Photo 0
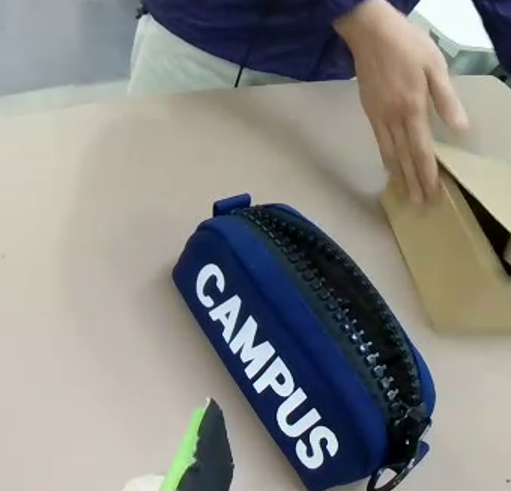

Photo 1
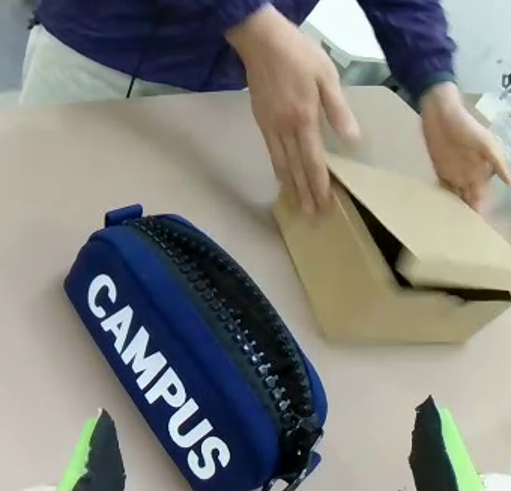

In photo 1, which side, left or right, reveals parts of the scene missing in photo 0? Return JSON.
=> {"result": "right"}
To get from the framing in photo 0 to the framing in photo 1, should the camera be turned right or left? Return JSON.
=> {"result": "right"}
